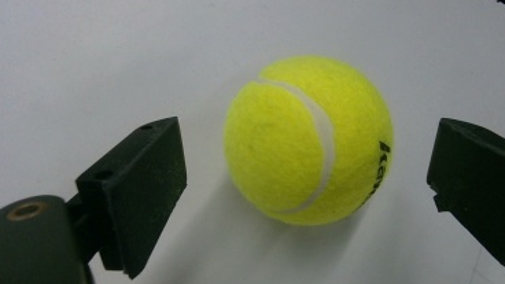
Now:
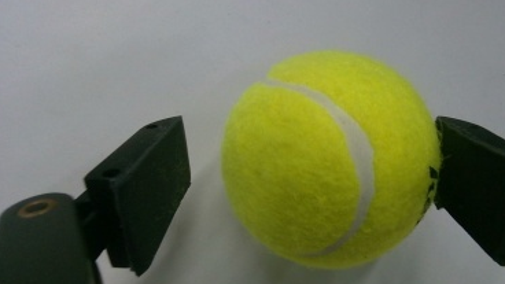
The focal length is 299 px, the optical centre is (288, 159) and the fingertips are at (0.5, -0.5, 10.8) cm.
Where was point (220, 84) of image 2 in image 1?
[220, 87]
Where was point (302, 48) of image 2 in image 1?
[291, 56]
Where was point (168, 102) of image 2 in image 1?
[175, 102]
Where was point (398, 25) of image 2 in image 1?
[378, 33]
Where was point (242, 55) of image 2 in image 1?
[239, 62]
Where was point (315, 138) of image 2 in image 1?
[290, 119]
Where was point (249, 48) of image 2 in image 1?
[245, 56]
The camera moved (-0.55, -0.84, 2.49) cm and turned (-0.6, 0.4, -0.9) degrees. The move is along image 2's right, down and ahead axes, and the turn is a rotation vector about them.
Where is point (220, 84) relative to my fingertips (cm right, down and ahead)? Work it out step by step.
Same point in image 1: (220, 87)
Lens distortion: small
With the camera's turn undone = (220, 87) rotated by (0.6, -0.4, 0.9) degrees = (219, 82)
Disparity in y = 82 - 84 = -2 px, too small to triangulate
Estimated depth ≈ 14.1 cm
Right of the camera = (x - centre x) × depth / focal length = (220 - 288) × 14.1 / 299 = -3.2 cm
Down from the camera = (y - centre y) × depth / focal length = (84 - 159) × 14.1 / 299 = -3.5 cm
Offset = (right, down, depth) - fingertips = (-3.2, -3.5, 14.1) - (0.5, -0.5, 10.8) = (-3.7, -3.0, 3.3) cm
Is that point where the fingertips would close? no
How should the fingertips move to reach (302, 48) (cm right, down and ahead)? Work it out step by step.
Same point in image 1: (291, 56)
Lens distortion: small
With the camera's turn undone = (291, 56) rotated by (0.6, -0.4, 0.9) degrees = (291, 53)
Disparity in x = 291 - 302 = -11 px
Pixels from centre = 291 - 288 = 3 px
Depth = (focal length × move right - pixels from centre × move ahead) / disparity = (299 × (-0.55) - 3 × 2.49) / (-11) = (-164.45 - 7.47) / (-11) = -171.92 / (-11) = 15.6 cm
Right of the camera = (x - centre x) × depth / focal length = (302 - 288) × 15.6 / 299 = 0.7 cm
Down from the camera = (y - centre y) × depth / focal length = (48 - 159) × 15.6 / 299 = -5.8 cm
Offset = (right, down, depth) - fingertips = (0.7, -5.8, 15.6) - (0.5, -0.5, 10.8) = (0.2, -5.3, 4.8) cm
Is that point where the fingertips would close? no
